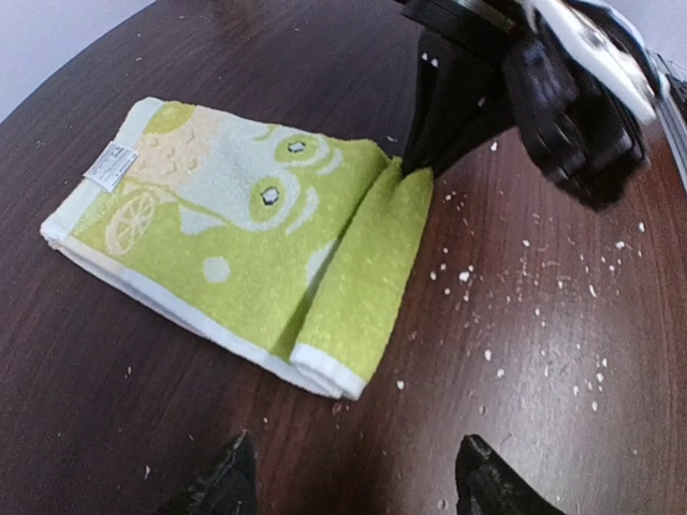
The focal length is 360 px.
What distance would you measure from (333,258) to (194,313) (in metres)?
0.07

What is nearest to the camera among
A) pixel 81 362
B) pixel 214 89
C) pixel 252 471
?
pixel 252 471

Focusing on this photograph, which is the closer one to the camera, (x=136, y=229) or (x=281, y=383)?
(x=281, y=383)

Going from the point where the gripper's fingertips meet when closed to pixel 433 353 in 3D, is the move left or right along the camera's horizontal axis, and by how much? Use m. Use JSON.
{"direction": "right", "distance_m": 0.033}

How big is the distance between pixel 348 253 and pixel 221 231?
0.06 m

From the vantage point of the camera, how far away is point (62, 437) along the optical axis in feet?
0.40

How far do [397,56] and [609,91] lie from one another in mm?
256

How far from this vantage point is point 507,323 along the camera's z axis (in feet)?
0.52

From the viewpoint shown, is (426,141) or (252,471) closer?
(252,471)

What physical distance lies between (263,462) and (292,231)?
10.2 centimetres

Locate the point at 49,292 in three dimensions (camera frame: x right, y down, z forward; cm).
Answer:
(-17.7, 1.4, 16.0)

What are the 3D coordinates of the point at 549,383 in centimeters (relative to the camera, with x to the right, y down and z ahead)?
(8.9, 5.3, 14.3)

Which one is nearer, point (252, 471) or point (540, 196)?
point (252, 471)

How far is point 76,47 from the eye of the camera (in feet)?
1.07

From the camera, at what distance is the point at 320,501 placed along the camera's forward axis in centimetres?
12.0

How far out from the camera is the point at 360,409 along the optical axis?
0.455ft

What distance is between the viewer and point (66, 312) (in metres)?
0.15

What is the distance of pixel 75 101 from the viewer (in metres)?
0.26

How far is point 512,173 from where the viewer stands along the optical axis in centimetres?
20.5

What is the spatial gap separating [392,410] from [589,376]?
0.322ft

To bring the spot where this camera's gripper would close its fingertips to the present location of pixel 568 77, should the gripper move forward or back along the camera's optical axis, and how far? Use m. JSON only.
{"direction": "back", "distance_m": 0.025}

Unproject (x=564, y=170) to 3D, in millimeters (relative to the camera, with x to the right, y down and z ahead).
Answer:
(50, -23, 73)

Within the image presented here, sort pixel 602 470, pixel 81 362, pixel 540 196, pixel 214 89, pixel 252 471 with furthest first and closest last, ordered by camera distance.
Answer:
pixel 214 89 → pixel 540 196 → pixel 81 362 → pixel 602 470 → pixel 252 471

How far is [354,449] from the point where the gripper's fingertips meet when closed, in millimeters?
42

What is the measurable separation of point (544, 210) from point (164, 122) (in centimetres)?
24.0

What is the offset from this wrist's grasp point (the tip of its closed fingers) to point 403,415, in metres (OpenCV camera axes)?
(0.019, 0.007, 0.044)

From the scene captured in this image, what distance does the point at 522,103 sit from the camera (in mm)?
81
